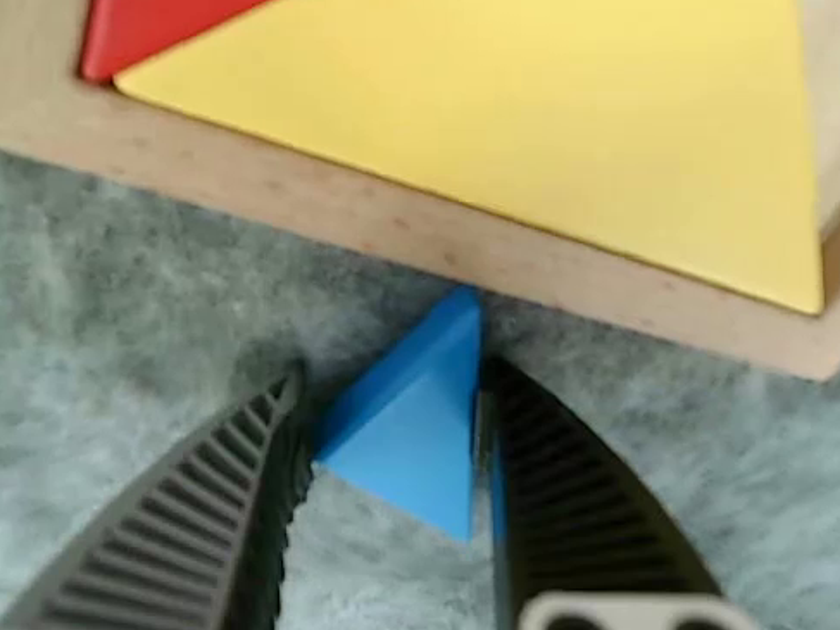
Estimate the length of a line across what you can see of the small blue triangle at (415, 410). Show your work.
Actual size ≈ 2.1 cm
Edges: (334, 406), (473, 414)
Size in the image = √((473 − 334)² + (414 − 406)²) = 139 px
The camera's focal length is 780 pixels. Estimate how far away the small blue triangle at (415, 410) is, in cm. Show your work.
Depth = focal length × actual size / size in the image = 780 × 2.1 / 139 = 11.8 cm
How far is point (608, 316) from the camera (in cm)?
10.8
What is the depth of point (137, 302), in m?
0.106
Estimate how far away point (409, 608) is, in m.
0.156
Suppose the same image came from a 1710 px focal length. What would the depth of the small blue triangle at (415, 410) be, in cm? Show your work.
Depth = focal length × actual size / size in the image = 1710 × 2.1 / 139 = 25.8 cm
